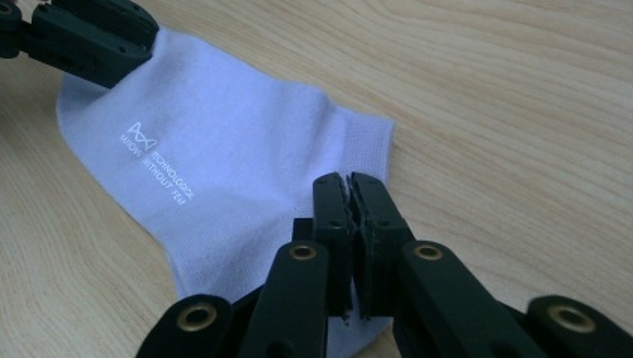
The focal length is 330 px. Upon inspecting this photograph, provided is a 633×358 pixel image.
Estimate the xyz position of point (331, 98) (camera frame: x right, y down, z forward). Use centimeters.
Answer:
(0.7, -3.6, 14.5)

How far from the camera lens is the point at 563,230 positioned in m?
0.107

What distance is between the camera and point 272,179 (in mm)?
104

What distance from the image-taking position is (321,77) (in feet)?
0.496

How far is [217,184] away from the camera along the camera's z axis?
0.366 ft

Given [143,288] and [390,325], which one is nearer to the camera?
[390,325]

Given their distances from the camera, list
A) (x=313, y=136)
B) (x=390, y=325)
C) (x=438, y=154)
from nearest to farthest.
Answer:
1. (x=390, y=325)
2. (x=313, y=136)
3. (x=438, y=154)

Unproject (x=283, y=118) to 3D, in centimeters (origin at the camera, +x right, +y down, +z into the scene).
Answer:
(-1.1, -2.1, 11.4)

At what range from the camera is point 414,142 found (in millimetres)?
130

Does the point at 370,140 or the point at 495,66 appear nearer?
the point at 370,140

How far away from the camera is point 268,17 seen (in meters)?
0.175

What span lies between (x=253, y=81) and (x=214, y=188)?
55 millimetres

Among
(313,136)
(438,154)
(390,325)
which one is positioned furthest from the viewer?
(438,154)

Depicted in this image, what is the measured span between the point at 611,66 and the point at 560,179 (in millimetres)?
60

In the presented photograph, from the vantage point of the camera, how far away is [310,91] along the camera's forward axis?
111 millimetres

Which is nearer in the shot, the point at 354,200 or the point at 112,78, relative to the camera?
the point at 354,200

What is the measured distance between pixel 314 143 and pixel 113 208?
0.087 metres

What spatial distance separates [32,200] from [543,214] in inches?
8.09

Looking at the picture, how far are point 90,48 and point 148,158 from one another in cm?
4.5

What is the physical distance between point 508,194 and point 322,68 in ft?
0.312

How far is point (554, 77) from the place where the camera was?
0.134 meters

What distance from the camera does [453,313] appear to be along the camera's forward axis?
0.172 ft

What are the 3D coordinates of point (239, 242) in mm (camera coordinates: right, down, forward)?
(-22, 18, 94)
